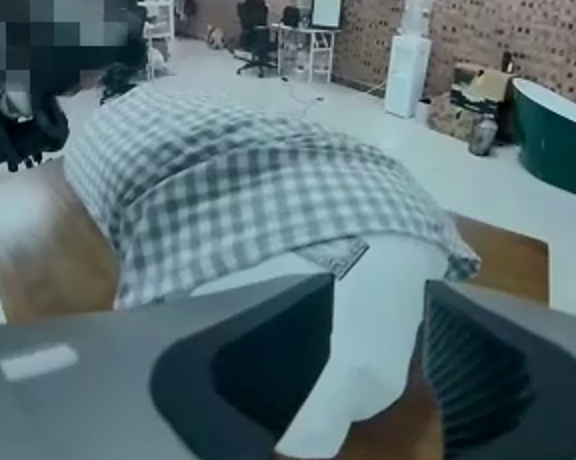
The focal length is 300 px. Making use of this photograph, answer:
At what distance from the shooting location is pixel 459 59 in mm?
2326

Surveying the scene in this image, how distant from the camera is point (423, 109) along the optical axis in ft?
8.740

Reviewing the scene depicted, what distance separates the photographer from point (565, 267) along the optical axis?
4.096 feet

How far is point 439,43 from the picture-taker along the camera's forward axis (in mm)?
2395

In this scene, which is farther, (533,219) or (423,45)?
(423,45)

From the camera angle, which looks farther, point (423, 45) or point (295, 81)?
point (295, 81)

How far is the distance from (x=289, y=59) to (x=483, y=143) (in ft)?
8.736

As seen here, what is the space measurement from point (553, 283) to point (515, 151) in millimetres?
1549

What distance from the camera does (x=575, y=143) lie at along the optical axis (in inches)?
59.04

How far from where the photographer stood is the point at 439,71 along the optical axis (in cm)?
254.6

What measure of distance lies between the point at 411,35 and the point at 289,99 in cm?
143.0

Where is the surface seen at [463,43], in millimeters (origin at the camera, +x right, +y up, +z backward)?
(1629, 1751, -2211)

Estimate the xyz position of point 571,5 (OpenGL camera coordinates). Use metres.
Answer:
(2.265, 1.737, -1.311)

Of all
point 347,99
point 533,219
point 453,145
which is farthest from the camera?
point 347,99

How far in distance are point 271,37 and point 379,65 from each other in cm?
155.3

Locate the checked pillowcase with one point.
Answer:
[249,195]

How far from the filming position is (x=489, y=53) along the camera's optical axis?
2.074m

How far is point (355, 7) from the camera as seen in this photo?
291.0 centimetres
